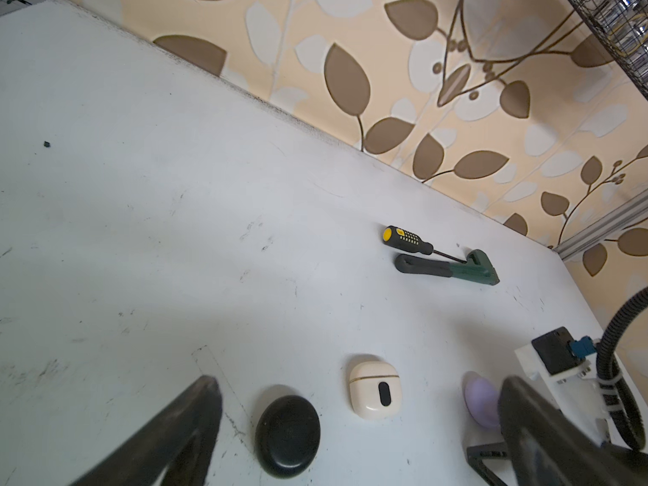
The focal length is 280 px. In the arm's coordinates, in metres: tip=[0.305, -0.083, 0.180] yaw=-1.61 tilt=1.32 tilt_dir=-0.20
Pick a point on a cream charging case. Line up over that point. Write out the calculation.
Cream charging case: at (374, 377)
Going straight down, the gripper lands at: (229, 476)
Offset right in the image ≈ 0.104 m
Offset up in the image ≈ 0.071 m
Image right, in the arm's axes = (cos(yaw), sin(yaw)) = (cos(-1.61), sin(-1.61)) = (-0.039, -0.999)
Image up, in the arm's axes = (-sin(yaw), cos(yaw)) = (0.999, -0.039)
Move = offset right × image right + offset up × image up = 0.104 × (-0.039, -0.999) + 0.071 × (0.999, -0.039) = (0.067, -0.107) m
Goal = tip + move = (0.305, -0.083) + (0.067, -0.107) = (0.372, -0.190) m
Length of the move = √(0.067² + (-0.107)²) = 0.126 m
Lined up to begin with (within 0.02 m)? 0.126 ≥ 0.02, so no
